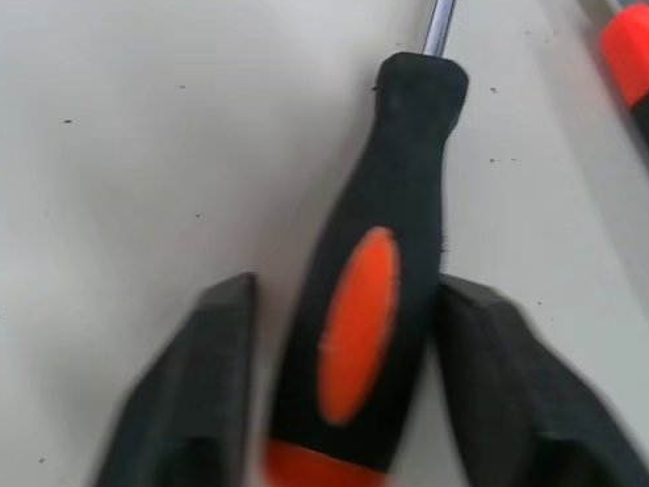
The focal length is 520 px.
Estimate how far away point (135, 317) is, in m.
0.098
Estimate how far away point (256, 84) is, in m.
0.118
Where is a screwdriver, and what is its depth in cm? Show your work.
Location: (363, 309)
Edges: (330, 218), (441, 246)
Apparent size = √((441 − 330)² + (246 − 218)²) = 114 px
Actual size ≈ 2.0 cm
Distance from the camera = focal length × actual size ÷ apparent size = 520 × 2.0 ÷ 114 = 9.1 cm
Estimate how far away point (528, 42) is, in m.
0.135
